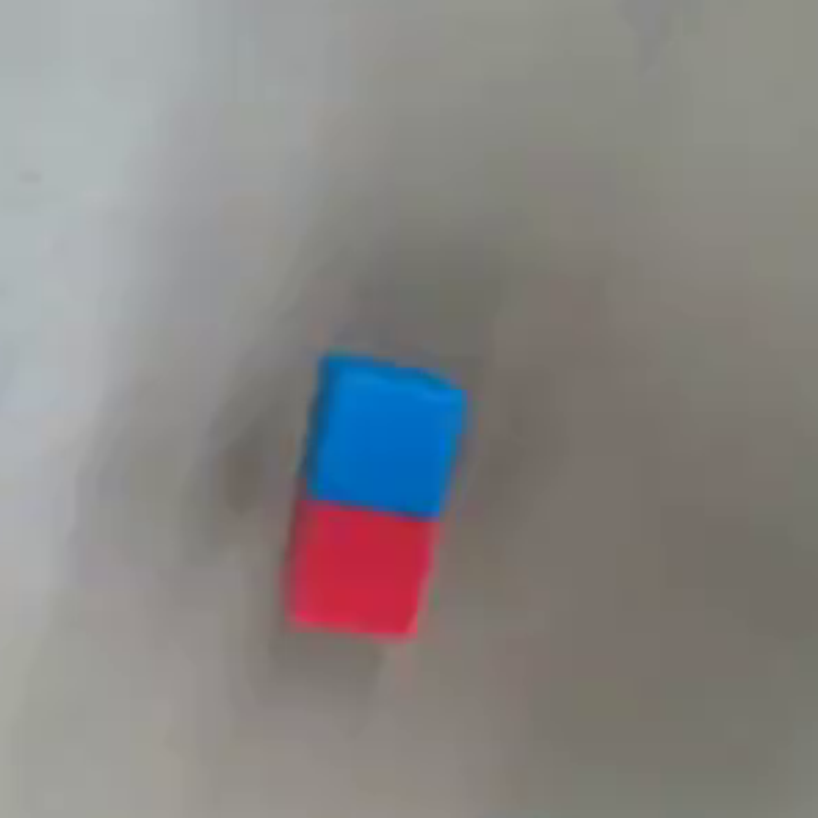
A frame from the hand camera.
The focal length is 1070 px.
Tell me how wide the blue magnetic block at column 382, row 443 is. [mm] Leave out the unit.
37

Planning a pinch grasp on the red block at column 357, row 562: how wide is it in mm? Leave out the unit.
35

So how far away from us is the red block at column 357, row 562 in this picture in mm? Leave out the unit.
276

